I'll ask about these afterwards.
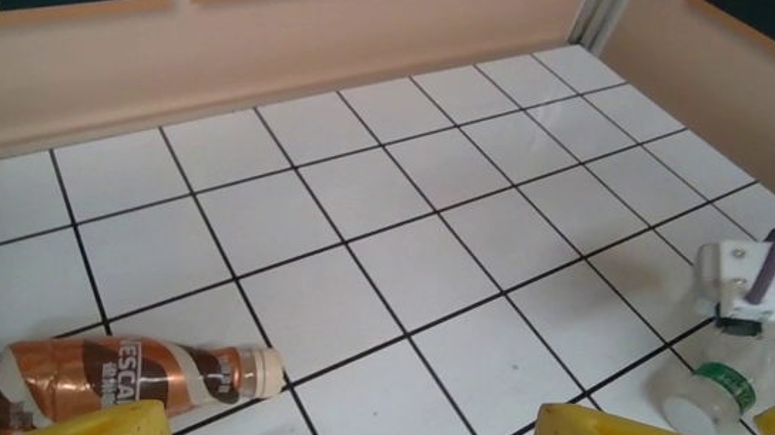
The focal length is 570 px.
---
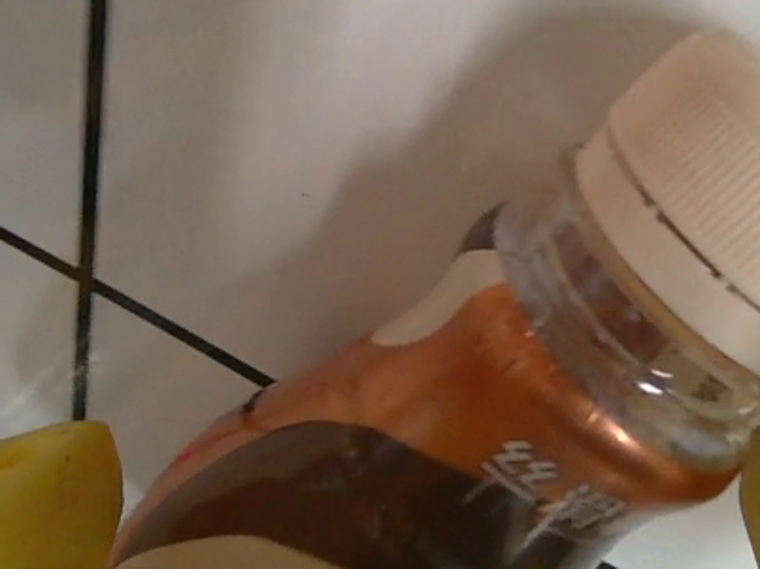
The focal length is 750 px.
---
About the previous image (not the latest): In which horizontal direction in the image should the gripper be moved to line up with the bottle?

left

